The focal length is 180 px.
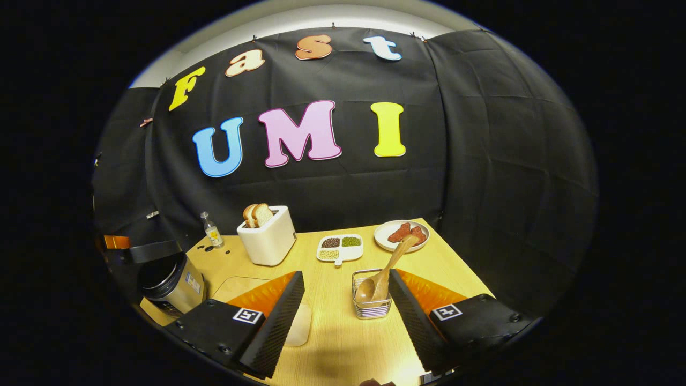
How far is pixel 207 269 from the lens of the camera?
0.468m

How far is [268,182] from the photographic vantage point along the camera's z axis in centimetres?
78.1

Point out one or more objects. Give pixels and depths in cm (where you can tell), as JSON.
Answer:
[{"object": "divided dish", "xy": [340, 249], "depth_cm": 58.3}, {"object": "white toaster", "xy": [269, 236], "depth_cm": 51.5}, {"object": "rice cooker", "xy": [172, 283]}, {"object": "wooden spoon", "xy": [381, 276], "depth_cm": 30.6}, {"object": "wire chopstick holder", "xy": [370, 300]}, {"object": "wooden table", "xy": [343, 342]}]

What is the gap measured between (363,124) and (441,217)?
0.782 metres

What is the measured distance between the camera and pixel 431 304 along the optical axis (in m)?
0.074

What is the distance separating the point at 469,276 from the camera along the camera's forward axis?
0.335 meters

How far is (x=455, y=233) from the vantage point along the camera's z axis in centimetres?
85.2

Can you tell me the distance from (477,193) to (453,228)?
297 millimetres

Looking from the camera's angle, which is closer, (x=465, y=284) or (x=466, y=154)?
(x=465, y=284)

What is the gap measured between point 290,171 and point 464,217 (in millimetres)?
960

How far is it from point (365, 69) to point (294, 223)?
1.018m

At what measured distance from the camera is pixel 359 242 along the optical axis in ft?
2.012

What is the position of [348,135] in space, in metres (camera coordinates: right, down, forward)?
(0.019, -0.333, 0.773)

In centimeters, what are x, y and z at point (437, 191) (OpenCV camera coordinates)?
(55.3, -4.5, 92.1)

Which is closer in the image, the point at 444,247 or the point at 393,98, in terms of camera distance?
the point at 444,247

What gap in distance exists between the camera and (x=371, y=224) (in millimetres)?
913

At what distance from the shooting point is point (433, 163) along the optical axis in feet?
2.856

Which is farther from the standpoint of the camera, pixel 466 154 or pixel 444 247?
pixel 466 154
